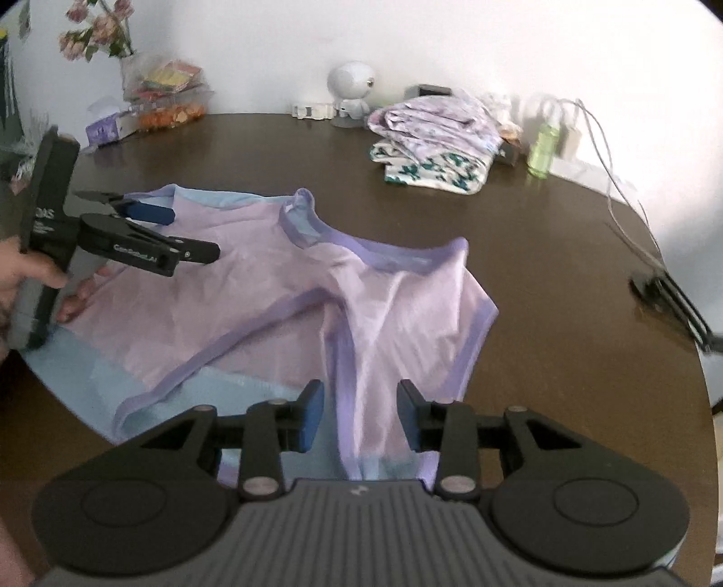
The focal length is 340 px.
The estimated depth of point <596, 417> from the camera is 18 centimeters.
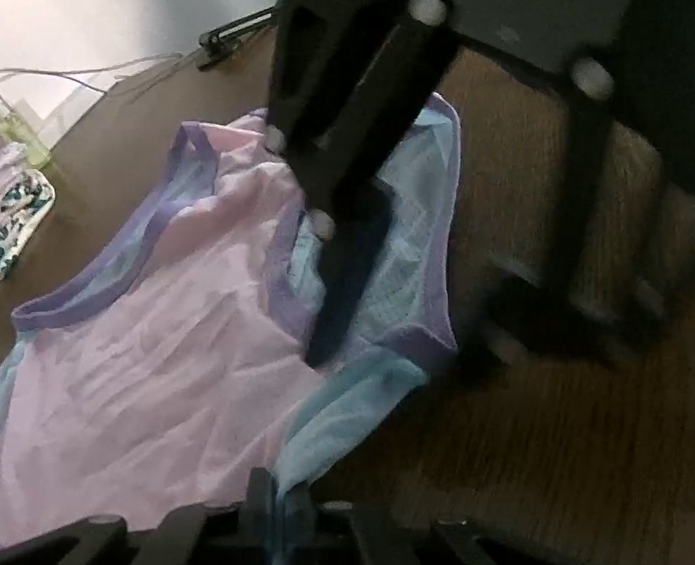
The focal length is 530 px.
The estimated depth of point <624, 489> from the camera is 13 centimeters.
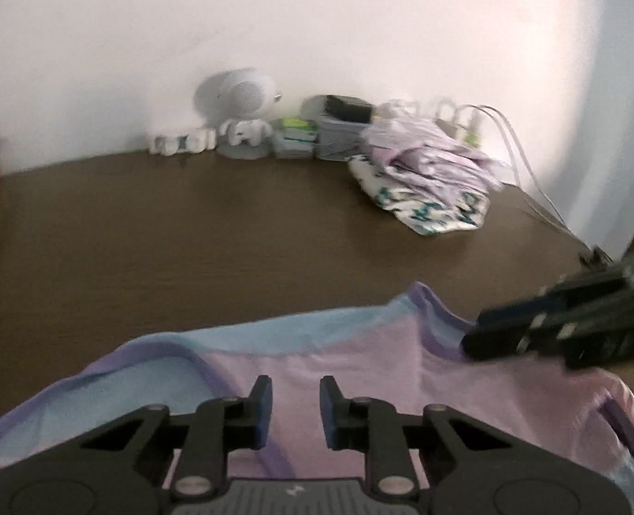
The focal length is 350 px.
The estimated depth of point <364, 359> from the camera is 22 centimeters.
